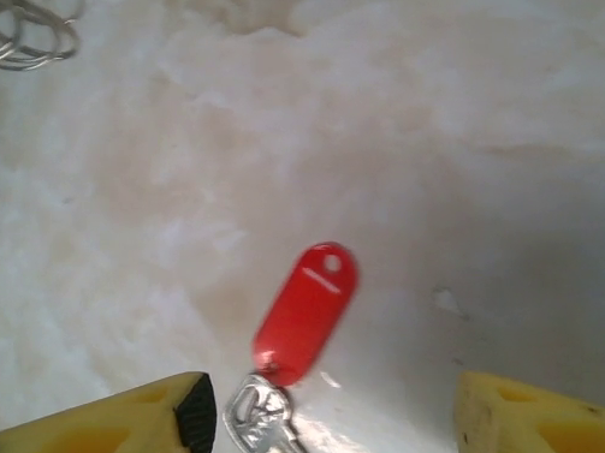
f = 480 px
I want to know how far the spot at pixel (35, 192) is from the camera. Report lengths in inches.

9.3

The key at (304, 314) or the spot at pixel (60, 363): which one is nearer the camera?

key at (304, 314)

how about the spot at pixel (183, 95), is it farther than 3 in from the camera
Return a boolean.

True

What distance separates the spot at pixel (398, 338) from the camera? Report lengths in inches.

5.4

